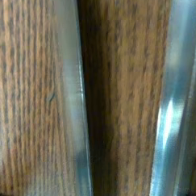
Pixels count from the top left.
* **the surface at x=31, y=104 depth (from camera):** 8.0 cm
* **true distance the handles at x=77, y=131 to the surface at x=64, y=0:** 3.9 cm
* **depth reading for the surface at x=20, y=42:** 7.4 cm
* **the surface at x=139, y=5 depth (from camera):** 7.2 cm
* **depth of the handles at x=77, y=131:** 8.3 cm
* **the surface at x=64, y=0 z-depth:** 7.0 cm
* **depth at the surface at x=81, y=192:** 9.2 cm
